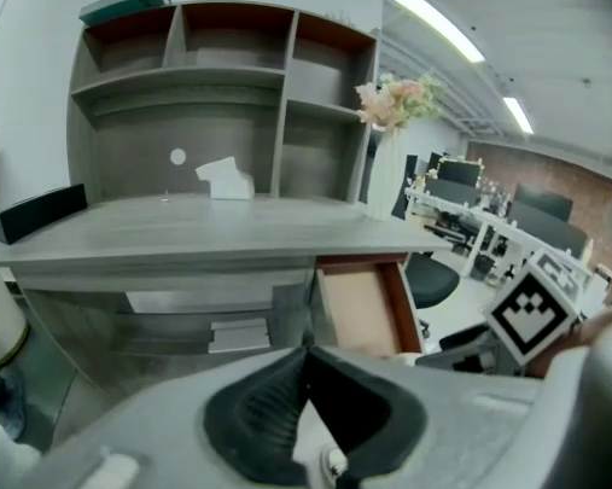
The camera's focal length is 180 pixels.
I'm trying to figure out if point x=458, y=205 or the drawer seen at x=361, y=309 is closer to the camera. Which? drawer seen at x=361, y=309
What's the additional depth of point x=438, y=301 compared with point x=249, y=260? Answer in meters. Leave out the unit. 0.421
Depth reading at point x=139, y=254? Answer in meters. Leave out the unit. 0.155
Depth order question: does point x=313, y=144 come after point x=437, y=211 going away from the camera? no
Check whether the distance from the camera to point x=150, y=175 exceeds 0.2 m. yes
